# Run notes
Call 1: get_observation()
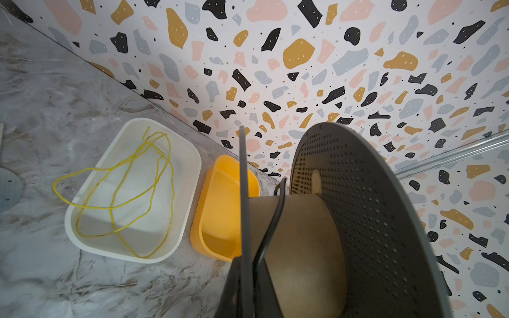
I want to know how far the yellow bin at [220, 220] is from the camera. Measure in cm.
Maybe 47.2 cm.
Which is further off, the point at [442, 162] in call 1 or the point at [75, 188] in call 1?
The point at [442, 162] in call 1 sits farther back.
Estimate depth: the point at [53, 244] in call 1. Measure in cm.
Around 25.9 cm.
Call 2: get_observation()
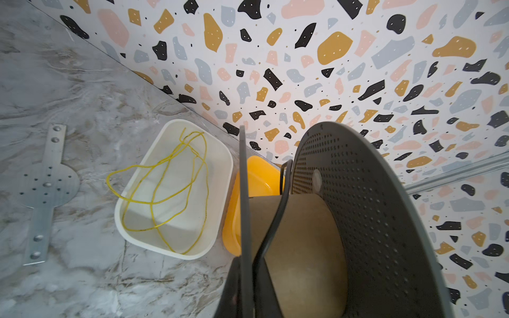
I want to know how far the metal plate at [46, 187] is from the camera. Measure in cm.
I'd estimate 25.9 cm.
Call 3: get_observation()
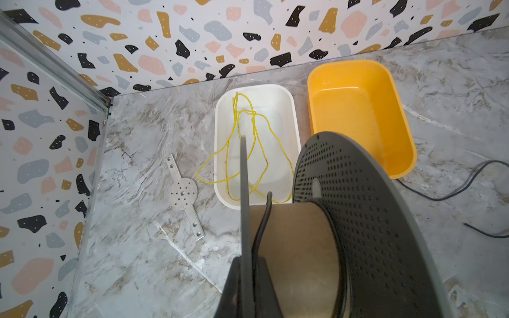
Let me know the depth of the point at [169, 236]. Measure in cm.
The point at [169, 236] sits about 37.0 cm away.
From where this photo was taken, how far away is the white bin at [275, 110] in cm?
Around 42.4 cm.
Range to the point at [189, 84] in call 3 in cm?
Roughly 49.3 cm.
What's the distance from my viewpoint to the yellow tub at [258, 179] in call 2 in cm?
54.5 cm.
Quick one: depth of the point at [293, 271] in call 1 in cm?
Roughly 10.7 cm from the viewpoint.
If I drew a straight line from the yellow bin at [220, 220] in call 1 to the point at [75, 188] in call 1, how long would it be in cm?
Around 29.2 cm, point to point.
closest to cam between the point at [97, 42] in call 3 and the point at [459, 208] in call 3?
The point at [459, 208] in call 3 is closer.
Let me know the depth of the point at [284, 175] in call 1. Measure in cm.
Its depth is about 76.0 cm.
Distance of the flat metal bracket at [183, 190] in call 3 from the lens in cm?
I'd say 39.2 cm.
